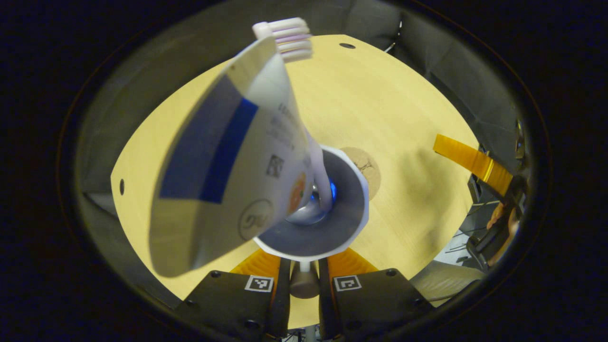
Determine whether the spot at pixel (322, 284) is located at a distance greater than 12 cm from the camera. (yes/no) No.
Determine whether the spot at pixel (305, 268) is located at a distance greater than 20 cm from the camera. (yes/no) No.
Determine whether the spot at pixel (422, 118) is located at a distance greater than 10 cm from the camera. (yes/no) Yes.
